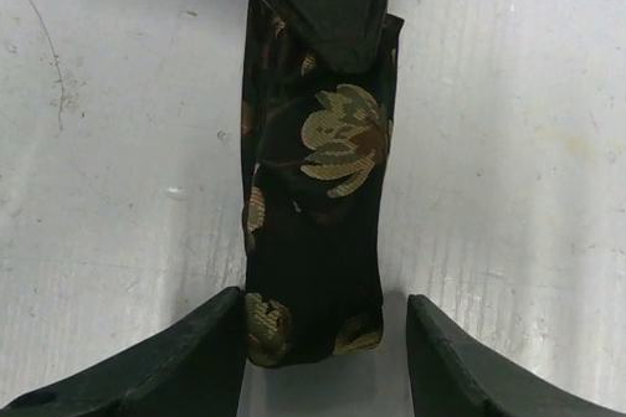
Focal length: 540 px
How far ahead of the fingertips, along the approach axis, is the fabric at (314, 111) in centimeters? 2.3 centimetres
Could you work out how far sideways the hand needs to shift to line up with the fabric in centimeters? Left by 0.2 centimetres
